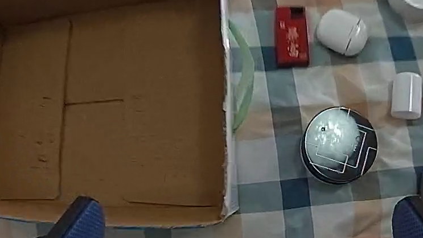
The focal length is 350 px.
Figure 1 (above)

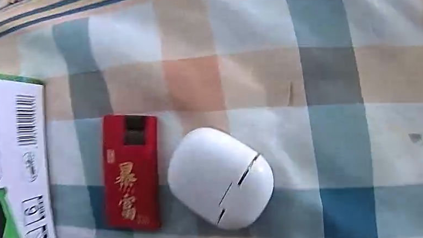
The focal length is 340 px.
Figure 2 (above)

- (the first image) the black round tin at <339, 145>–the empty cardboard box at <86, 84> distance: 290 millimetres
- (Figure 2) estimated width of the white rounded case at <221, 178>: 58 millimetres
